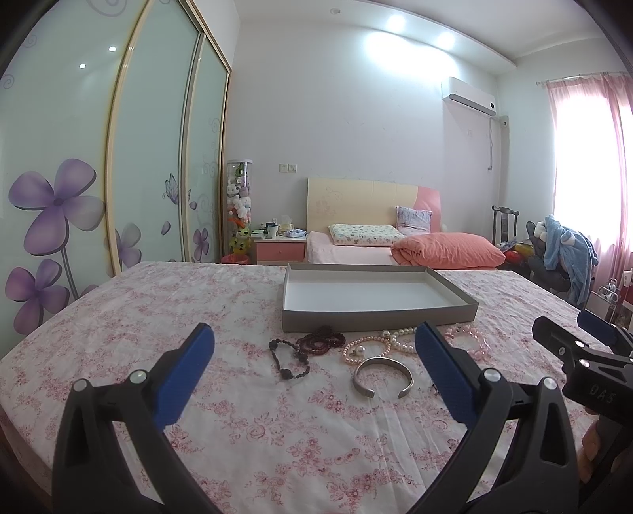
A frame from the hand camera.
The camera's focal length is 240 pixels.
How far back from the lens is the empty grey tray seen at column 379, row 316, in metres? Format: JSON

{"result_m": 0.325}

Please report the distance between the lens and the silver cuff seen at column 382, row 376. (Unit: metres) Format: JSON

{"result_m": 0.243}

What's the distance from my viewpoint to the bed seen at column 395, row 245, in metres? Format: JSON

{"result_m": 1.748}

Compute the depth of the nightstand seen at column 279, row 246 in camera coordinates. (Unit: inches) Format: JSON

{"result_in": 84.4}

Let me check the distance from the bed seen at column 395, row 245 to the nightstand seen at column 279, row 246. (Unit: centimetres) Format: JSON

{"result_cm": 100.3}

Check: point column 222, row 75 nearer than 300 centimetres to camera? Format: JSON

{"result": true}

